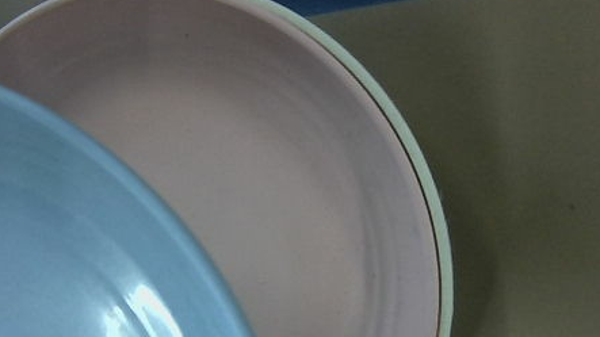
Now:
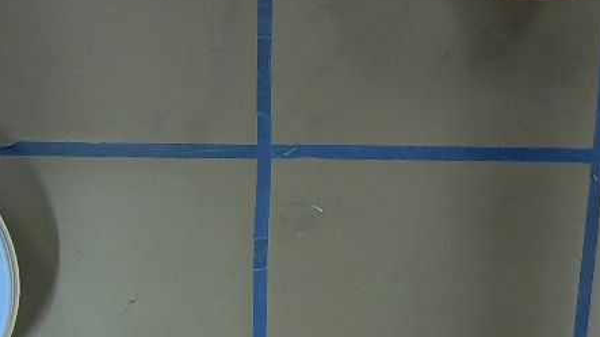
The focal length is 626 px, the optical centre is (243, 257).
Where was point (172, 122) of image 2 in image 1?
out of view
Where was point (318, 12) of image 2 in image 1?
out of view
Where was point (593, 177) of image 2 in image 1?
out of view
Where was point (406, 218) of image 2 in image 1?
out of view
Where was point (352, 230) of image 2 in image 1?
out of view
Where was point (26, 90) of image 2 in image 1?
out of view
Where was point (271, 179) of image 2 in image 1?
out of view
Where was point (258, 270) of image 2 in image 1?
out of view
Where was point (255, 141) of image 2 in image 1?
out of view
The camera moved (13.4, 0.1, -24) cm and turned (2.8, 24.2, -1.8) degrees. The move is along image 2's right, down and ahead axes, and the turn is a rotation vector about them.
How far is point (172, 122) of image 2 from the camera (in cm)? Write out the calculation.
Same point in image 1: out of view, so can't triangulate
Estimated depth: about 44.2 cm
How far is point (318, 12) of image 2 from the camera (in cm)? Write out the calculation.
Same point in image 1: out of view, so can't triangulate
Estimated depth: about 43.2 cm
